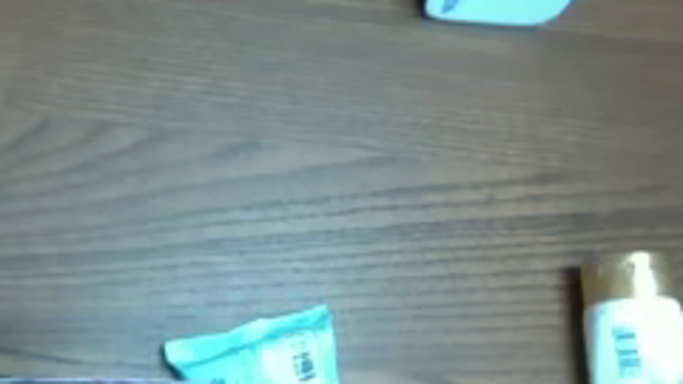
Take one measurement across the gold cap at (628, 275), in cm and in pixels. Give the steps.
True size: about 4.5 cm
Endpoints: (581, 281), (665, 271)
Size in the image = sqrt((665 - 581)^2 + (281 - 271)^2) = 85 px
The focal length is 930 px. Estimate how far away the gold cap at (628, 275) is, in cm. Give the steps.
Depth = focal length * true size / size in the image = 930 * 4.5 / 85 = 49.2 cm
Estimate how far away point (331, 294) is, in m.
0.496
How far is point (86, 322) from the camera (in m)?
0.465
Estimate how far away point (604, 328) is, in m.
0.495
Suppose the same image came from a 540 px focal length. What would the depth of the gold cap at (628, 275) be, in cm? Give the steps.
Depth = focal length * true size / size in the image = 540 * 4.5 / 85 = 28.6 cm
